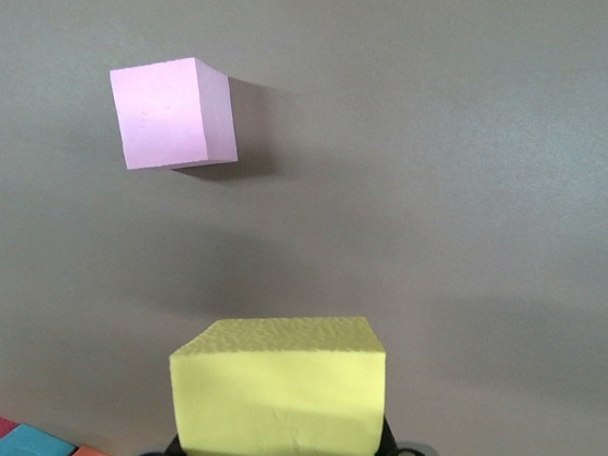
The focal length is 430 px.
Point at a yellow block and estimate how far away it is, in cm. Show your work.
Location: (279, 396)
Opposite edges: (176, 419), (382, 419)
Size in the image = 382 - 176 = 206 px
Physical size ≈ 5.6 cm
Distance = focal length · physical size / size in the image = 430 · 5.6 / 206 = 11.7 cm
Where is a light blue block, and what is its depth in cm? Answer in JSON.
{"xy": [29, 451], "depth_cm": 39.7}
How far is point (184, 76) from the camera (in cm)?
26.6
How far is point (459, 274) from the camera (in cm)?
32.2
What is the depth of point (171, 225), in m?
0.35
